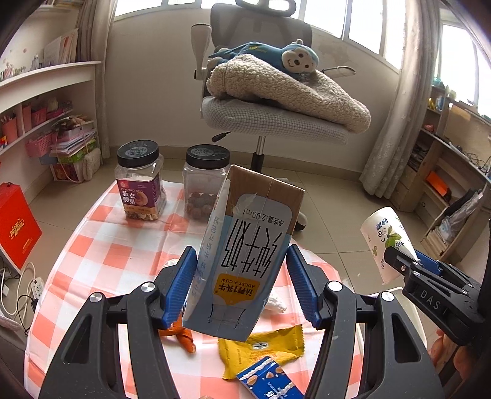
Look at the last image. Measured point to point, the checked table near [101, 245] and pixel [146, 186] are 6.7 inches apart.
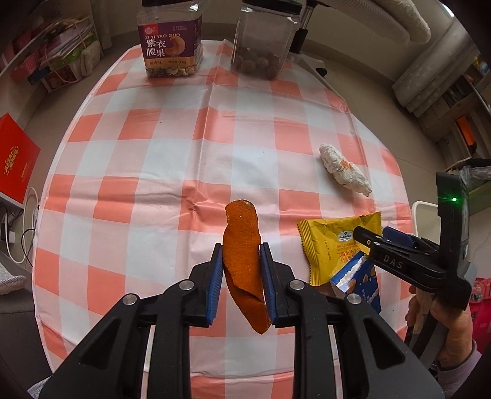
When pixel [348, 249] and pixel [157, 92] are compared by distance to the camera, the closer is pixel [348, 249].
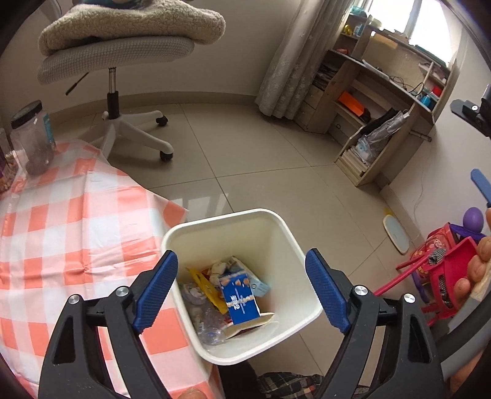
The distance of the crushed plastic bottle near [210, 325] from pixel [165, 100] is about 50.3 inches.
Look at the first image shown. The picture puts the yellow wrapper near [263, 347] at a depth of 8.9 inches.
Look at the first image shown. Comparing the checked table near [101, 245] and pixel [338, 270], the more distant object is pixel [338, 270].
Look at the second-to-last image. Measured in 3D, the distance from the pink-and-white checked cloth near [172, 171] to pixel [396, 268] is 10.0 inches.
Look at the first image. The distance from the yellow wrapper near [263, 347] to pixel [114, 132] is 56.6 inches.
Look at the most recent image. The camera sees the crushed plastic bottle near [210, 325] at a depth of 12.6 inches.
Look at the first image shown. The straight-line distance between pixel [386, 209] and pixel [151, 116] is 50.7 inches.
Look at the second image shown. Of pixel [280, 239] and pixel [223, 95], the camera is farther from pixel [223, 95].
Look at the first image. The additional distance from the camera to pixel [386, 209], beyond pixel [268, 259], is 2.7 inches.
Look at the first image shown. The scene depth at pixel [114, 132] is 41.3 inches.
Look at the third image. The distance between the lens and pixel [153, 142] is 26.0 inches.
